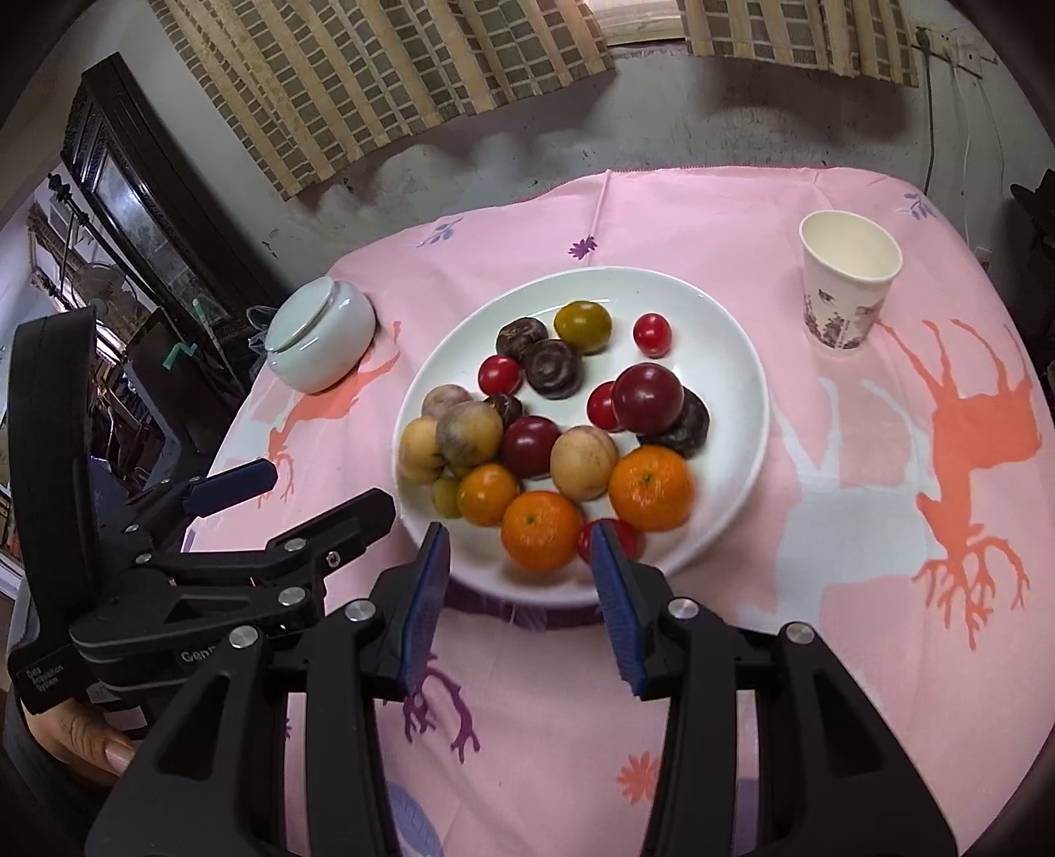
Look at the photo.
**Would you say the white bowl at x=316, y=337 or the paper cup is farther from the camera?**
the white bowl

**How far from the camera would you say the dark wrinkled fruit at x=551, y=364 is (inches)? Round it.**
roughly 11 inches

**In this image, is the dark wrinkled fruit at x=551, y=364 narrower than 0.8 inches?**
no

